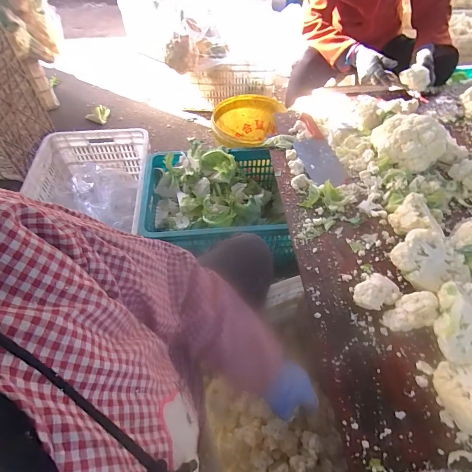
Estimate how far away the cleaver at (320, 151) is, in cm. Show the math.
Edges: (300, 115), (344, 183)
Actual size ≈ 22.7 cm
Apparent size = √((344 - 300)² + (183 - 115)²) = 81 px
Focal length ≈ 310 px
Depth = focal length × actual size / apparent size = 310 × 22.7 / 81 = 86.9 cm
